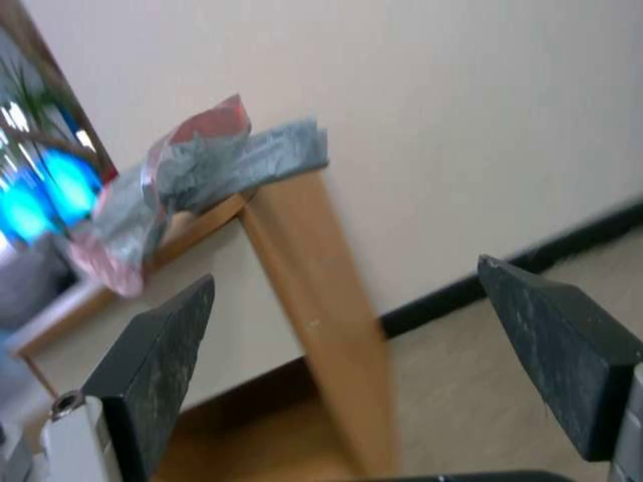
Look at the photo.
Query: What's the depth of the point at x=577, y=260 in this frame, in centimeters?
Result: Around 63.3 centimetres
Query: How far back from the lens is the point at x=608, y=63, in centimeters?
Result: Around 57.4 centimetres
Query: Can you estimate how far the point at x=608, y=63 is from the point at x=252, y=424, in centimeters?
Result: Around 86.5 centimetres
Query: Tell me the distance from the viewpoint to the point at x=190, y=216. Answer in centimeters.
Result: Around 35.8 centimetres
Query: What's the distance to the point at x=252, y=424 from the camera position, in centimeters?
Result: Around 70.8 centimetres
